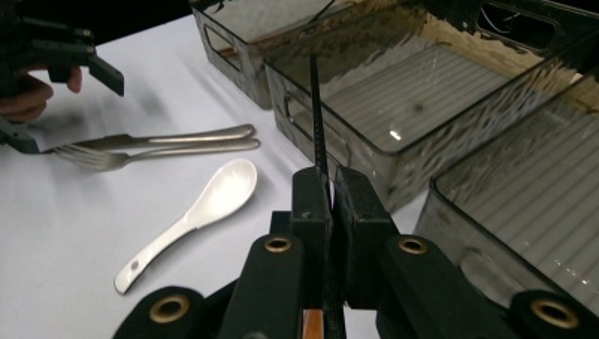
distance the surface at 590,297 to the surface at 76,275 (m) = 0.349
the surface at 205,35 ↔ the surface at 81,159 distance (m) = 0.194
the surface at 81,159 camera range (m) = 0.320
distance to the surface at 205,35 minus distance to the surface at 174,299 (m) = 0.323
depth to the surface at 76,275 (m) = 0.239
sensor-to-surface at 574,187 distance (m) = 0.255
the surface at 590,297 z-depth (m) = 0.202
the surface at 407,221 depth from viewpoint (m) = 0.246
